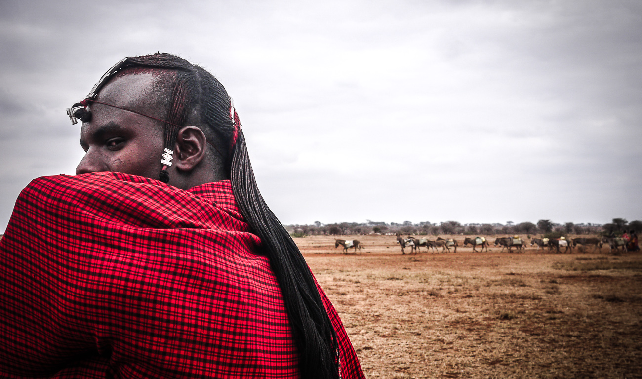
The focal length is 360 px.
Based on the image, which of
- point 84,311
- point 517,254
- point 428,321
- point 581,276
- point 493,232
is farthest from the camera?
point 493,232

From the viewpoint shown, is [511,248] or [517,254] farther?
[511,248]

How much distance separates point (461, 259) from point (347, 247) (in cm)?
1064

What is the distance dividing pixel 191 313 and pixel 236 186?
1.59 feet

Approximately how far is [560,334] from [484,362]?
9.36 ft

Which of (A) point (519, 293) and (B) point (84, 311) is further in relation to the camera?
(A) point (519, 293)

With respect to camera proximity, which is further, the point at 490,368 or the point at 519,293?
the point at 519,293

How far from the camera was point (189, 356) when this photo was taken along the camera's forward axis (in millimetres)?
784

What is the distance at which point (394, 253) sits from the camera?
3378cm

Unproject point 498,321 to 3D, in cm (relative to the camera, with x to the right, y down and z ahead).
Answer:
(439, 326, 890)

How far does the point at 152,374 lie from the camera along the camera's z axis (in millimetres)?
776

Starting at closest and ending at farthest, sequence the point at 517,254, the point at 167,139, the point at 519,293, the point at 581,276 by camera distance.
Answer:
the point at 167,139
the point at 519,293
the point at 581,276
the point at 517,254

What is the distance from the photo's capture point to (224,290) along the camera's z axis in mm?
846

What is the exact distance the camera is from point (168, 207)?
90 centimetres

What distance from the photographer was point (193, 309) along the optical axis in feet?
2.65

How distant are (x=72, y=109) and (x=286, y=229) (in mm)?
855

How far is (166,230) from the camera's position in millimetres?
827

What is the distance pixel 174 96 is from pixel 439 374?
615 centimetres

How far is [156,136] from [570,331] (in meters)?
9.80

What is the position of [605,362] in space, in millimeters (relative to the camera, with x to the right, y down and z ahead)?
(4941, 3008, 6250)

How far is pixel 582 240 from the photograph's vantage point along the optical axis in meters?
35.8

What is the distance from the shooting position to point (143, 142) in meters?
1.13

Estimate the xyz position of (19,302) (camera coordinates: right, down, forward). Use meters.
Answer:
(-0.67, 0.25, 0.80)
